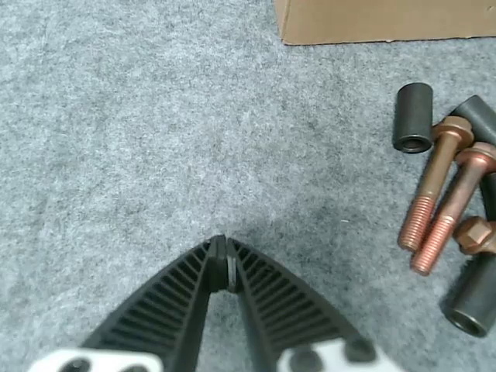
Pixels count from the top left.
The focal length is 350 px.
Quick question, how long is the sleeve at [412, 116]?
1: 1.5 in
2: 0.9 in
1: 1.5 in

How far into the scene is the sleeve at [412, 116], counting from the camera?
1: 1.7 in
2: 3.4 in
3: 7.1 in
3: 7.1 in

